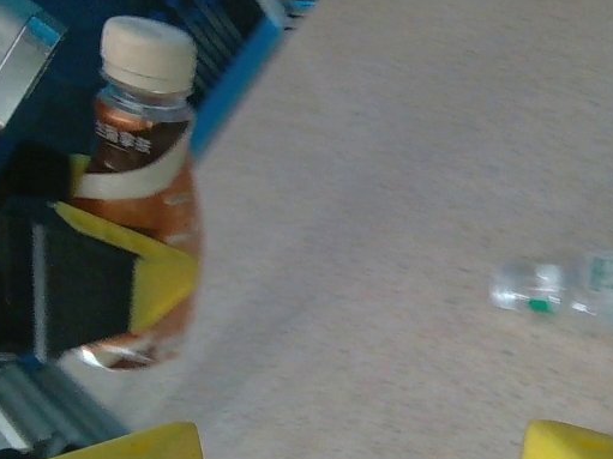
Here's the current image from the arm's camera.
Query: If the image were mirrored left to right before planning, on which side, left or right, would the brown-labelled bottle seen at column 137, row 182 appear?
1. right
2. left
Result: 1
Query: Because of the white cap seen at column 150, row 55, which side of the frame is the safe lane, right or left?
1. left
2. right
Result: 2
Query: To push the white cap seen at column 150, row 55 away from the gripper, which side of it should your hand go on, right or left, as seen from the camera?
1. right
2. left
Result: 1
